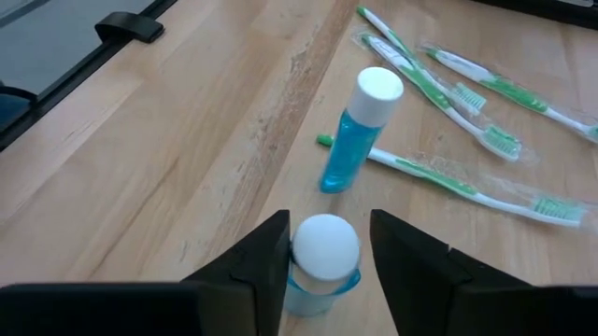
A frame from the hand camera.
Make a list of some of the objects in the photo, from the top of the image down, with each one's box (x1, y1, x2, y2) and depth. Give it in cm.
1. green and white toothbrush: [357, 6, 485, 116], 25.4 cm
2. black plastic clip: [95, 12, 164, 43], 28.0 cm
3. green and white toothbrush: [362, 35, 522, 161], 23.2 cm
4. green and white toothbrush: [422, 44, 598, 143], 27.2 cm
5. green and white toothbrush: [317, 134, 589, 228], 20.1 cm

